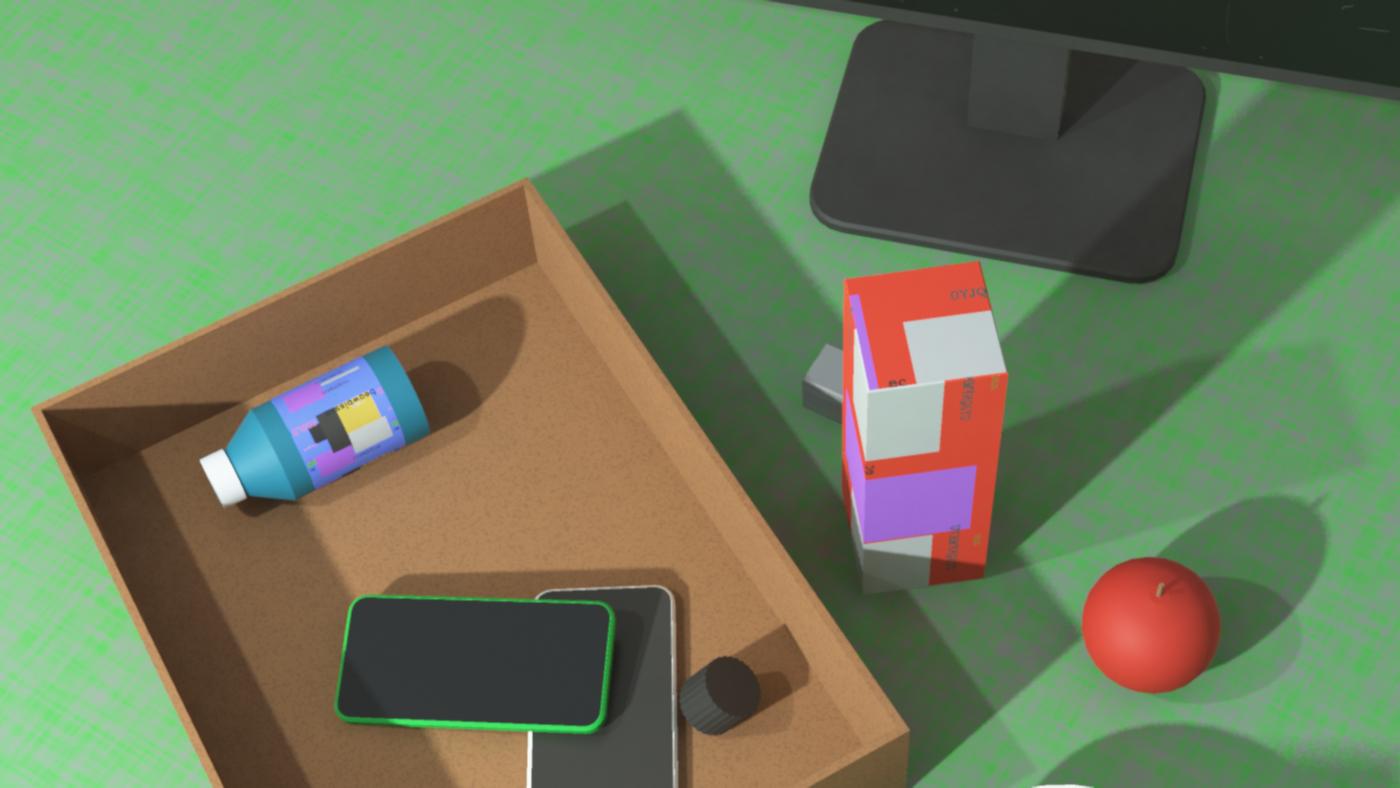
**Question:** Along the viewing direction, how far away is the monitor located at (1053, 133)?
1: 0.29 meters
2: 0.80 meters
3: 0.48 meters
4: 1.32 meters
**Answer:** 4

**Question:** Quick one: the box located at (920, 424) nearer the lens than the surface at (235, 153)?
1: Yes
2: No
**Answer:** 1

**Question:** farther from camera: the surface at (745, 135) or the phone located at (476, 663)?
1: the surface at (745, 135)
2: the phone located at (476, 663)
**Answer:** 1

**Question:** So how far away from us is the surface at (1175, 154) in this picture?
1: 1.32 meters
2: 2.61 meters
**Answer:** 1

